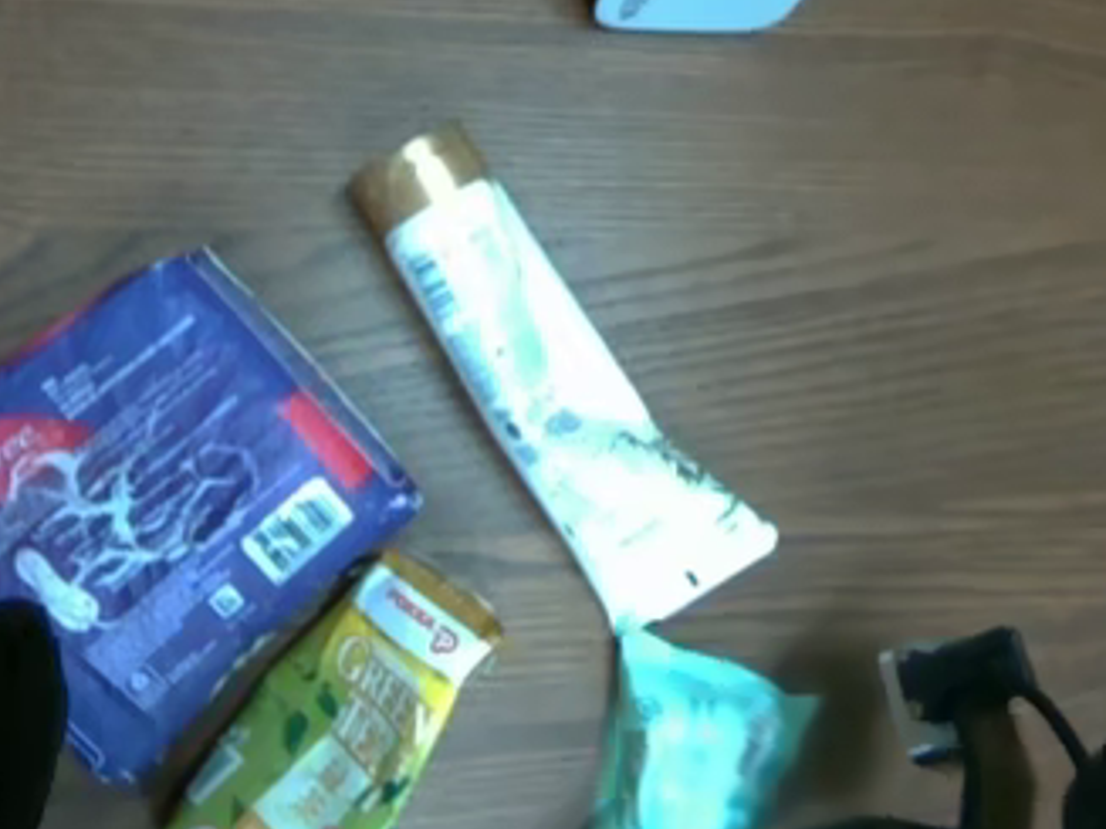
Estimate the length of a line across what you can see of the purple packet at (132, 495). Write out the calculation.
Actual size ≈ 12.0 cm
Opposite edges: (4, 363), (268, 635)
Size in the image = √((268 − 4)² + (635 − 363)²) = 379 px
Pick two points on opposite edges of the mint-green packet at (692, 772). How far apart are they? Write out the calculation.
Actual size ≈ 6.9 cm
Opposite edges: (606, 754), (774, 791)
Size in the image = √((774 − 606)² + (791 − 754)²) = 172 px
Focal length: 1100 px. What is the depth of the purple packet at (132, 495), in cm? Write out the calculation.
Depth = focal length × actual size / size in the image = 1100 × 12.0 / 379 = 34.8 cm
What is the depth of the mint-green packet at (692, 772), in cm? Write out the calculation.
Depth = focal length × actual size / size in the image = 1100 × 6.9 / 172 = 44.1 cm
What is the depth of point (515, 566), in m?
0.436
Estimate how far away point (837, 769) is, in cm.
46.2
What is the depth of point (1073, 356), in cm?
52.5
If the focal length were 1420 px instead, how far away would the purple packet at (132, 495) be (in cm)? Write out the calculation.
Depth = focal length × actual size / size in the image = 1420 × 12.0 / 379 = 45.0 cm
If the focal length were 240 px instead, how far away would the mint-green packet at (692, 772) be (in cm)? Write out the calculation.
Depth = focal length × actual size / size in the image = 240 × 6.9 / 172 = 9.6 cm
